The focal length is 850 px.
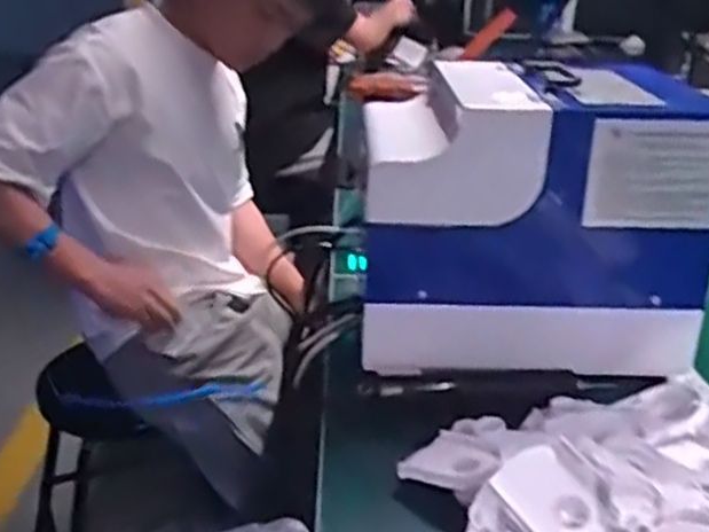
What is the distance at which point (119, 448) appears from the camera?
1491 mm

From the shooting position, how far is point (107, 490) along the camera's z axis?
156.9 centimetres

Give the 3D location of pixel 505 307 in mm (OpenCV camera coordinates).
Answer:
(147, 41, 826)

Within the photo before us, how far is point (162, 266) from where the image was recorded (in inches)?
45.92

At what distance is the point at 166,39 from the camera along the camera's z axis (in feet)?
3.215

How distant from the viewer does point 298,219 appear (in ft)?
6.578

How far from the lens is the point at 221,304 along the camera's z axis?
1.198 m

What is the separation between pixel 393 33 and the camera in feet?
6.514

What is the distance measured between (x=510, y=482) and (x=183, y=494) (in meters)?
1.150

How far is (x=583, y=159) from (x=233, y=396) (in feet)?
2.149

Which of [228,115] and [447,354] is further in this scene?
[228,115]

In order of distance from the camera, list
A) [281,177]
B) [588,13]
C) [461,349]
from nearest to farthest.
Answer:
[461,349], [281,177], [588,13]

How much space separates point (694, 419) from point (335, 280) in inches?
18.74

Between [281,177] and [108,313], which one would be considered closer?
[108,313]

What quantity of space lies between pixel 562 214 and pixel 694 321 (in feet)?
0.550

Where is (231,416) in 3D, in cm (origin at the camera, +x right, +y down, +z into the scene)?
(-17.8, 21.9, 122.6)

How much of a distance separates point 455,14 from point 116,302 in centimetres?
184.1

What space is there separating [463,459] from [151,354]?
0.623 m

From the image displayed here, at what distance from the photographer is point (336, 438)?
2.627ft

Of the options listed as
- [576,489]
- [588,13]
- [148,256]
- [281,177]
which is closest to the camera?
[576,489]

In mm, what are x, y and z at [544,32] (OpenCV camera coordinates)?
(605, -742, 2703)

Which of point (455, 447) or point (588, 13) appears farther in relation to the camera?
point (588, 13)

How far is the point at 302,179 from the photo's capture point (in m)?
1.917
